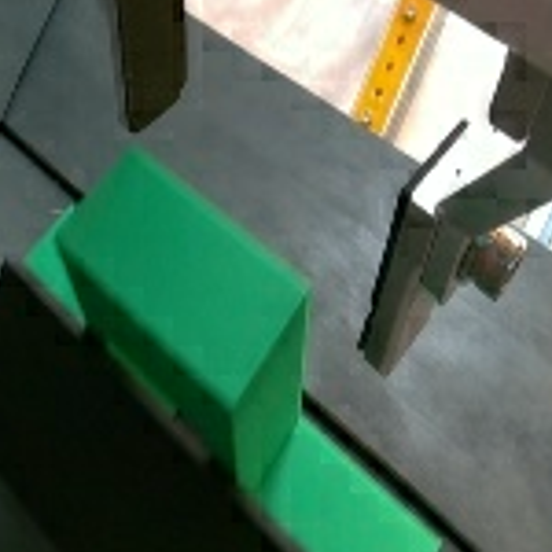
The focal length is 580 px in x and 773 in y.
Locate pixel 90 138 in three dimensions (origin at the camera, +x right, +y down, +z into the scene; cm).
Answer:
(-16.1, -8.9, 49.0)

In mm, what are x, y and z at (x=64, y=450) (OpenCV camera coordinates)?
(-65, 40, 169)

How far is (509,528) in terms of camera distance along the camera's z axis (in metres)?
0.351

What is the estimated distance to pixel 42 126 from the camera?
0.496 metres

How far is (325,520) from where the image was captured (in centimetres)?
17.0

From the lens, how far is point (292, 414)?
6.81 inches

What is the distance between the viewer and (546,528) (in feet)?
1.157

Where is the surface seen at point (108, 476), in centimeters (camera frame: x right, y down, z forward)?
(-4.9, 4.4, 16.2)

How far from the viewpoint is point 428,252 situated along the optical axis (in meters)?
0.108

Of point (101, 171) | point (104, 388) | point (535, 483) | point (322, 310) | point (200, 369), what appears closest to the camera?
point (200, 369)

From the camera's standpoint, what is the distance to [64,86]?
518 mm

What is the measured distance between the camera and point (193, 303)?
5.40 inches

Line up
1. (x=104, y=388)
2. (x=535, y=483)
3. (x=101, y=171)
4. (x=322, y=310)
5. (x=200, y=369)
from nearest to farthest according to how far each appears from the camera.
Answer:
(x=200, y=369) < (x=104, y=388) < (x=535, y=483) < (x=322, y=310) < (x=101, y=171)

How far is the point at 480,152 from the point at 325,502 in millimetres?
99

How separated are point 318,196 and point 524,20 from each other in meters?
0.402

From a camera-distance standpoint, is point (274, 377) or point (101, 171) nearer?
point (274, 377)

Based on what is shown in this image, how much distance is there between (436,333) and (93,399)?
297mm

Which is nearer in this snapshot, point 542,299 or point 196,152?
point 542,299

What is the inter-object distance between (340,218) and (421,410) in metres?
0.130

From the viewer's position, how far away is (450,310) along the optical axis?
42.2 cm

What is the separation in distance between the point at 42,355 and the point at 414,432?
10.51 inches

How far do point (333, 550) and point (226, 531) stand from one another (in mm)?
36

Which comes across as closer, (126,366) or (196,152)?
(126,366)
